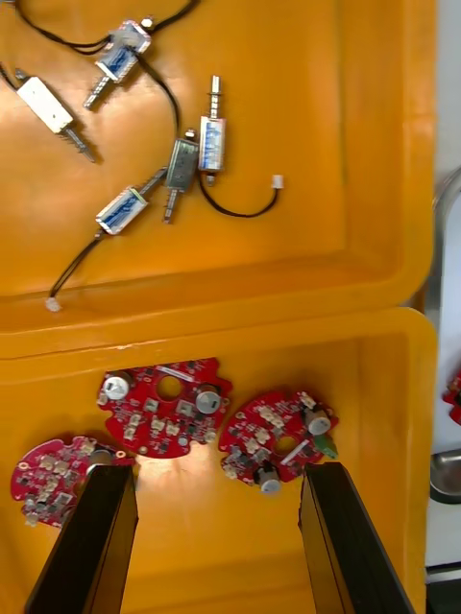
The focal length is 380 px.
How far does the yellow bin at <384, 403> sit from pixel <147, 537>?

0.228 metres

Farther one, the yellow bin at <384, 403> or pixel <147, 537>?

Pixel <147, 537>

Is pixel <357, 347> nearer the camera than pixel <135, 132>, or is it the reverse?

Pixel <135, 132>

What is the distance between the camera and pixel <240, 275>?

0.242 metres

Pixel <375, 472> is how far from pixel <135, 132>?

0.294 metres

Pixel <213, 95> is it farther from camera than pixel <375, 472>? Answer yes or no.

No

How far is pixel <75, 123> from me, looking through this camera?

0.227 metres

